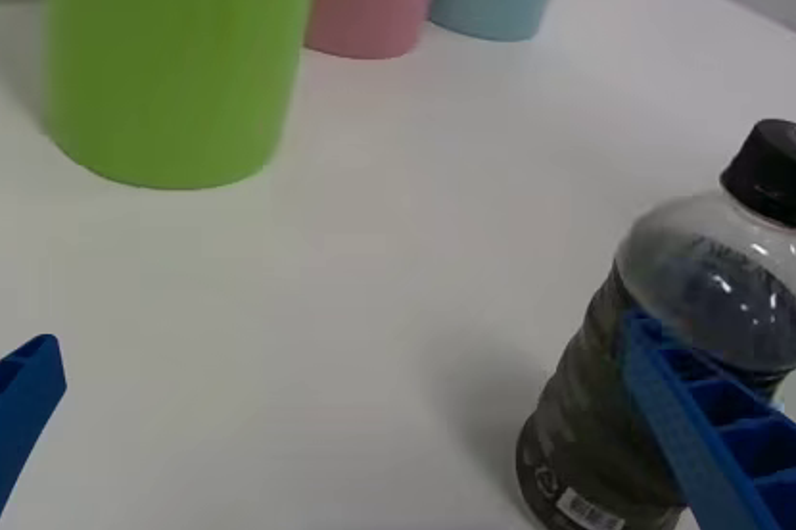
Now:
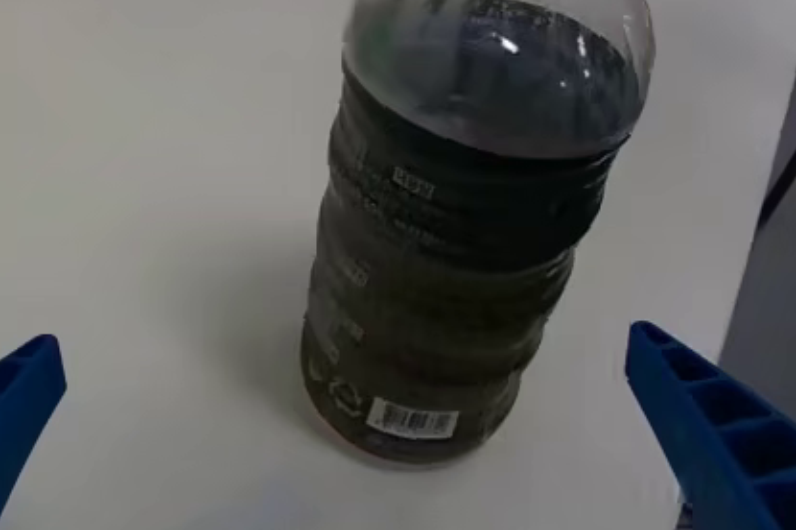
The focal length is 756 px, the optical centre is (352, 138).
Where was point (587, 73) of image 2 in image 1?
[773, 319]
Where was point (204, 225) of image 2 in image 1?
[466, 331]
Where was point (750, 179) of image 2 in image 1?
out of view
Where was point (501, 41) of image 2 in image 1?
[721, 283]
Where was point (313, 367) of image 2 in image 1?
[527, 454]
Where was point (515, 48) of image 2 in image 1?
[728, 289]
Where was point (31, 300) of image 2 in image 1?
[347, 342]
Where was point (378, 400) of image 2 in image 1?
[570, 490]
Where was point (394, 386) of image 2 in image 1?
[585, 484]
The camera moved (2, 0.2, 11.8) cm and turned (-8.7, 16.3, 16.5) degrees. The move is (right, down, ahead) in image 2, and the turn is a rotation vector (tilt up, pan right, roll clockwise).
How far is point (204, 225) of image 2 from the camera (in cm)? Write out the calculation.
In image 1: (466, 331)
Lens distortion: small
With the camera's turn undone = (466, 331) rotated by (8.7, -16.3, -16.5) degrees = (284, 204)
Parallax in x = 284 - 204 = 80 px
Pixels from centre = 284 - 352 = -68 px
Depth = (focal length × move right - pixels from centre × move ahead) / parallax = (756 × 2 - (-68) × 11.8) / 80 = (1512 - (-802.4)) / 80 = 2314.4 / 80 = 28.9 cm
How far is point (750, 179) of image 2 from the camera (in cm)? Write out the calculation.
In image 1: out of view, so can't triangulate
Depth by eye ≈ 36.1 cm
